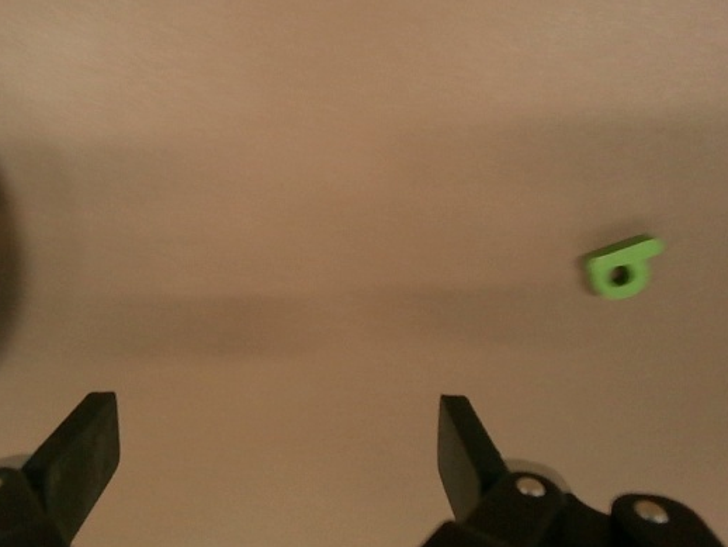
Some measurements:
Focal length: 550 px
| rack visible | N. |
